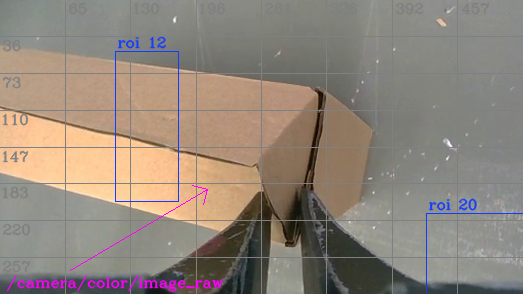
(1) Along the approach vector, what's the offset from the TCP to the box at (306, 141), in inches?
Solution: 1.2
